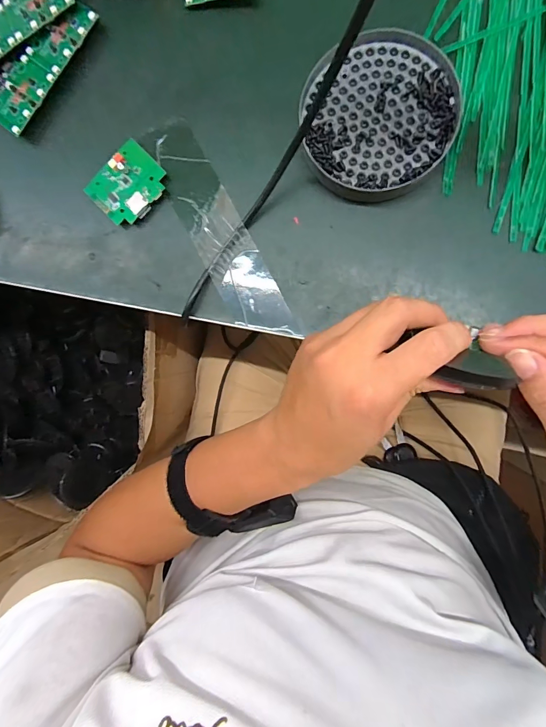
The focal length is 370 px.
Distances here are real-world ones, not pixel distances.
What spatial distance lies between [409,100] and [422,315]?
17.9 cm

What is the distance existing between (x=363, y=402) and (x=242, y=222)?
0.182 meters

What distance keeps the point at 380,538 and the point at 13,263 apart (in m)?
0.400

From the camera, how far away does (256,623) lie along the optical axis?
0.230 metres

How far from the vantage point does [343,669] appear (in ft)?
0.697

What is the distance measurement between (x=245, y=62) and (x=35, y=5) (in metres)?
0.179

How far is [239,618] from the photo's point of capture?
0.234m

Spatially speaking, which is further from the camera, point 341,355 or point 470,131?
point 470,131

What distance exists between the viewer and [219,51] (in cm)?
30.5

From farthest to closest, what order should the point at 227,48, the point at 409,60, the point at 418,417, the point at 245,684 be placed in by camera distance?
1. the point at 418,417
2. the point at 227,48
3. the point at 409,60
4. the point at 245,684

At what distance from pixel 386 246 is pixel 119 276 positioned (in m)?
0.225

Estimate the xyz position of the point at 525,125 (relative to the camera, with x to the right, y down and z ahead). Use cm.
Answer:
(18.9, -17.7, 27.5)

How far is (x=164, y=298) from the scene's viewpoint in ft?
1.030

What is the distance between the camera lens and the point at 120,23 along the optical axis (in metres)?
0.309

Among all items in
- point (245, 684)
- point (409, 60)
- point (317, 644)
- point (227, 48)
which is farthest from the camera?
point (227, 48)

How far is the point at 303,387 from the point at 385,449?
29.4 centimetres

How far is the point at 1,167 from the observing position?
33.4 cm

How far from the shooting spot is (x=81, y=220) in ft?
1.040

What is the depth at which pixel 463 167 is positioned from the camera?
28.2 centimetres

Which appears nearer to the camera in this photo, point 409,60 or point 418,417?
point 409,60

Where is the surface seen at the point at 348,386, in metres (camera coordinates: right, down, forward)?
(0.041, 0.012, 0.199)

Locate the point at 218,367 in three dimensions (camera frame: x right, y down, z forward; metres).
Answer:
(-0.074, 0.005, 0.500)
